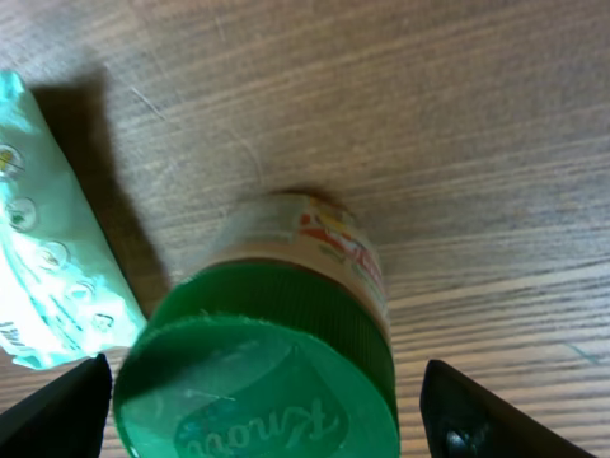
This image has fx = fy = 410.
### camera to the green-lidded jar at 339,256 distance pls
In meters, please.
0.115 m

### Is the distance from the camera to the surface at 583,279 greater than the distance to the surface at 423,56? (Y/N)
Y

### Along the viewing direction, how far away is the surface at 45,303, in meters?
0.152 m

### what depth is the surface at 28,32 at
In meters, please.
0.142 m

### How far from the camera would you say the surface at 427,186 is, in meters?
0.149 m

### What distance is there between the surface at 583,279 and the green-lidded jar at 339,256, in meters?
0.100 m

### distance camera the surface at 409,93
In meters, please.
0.138 m

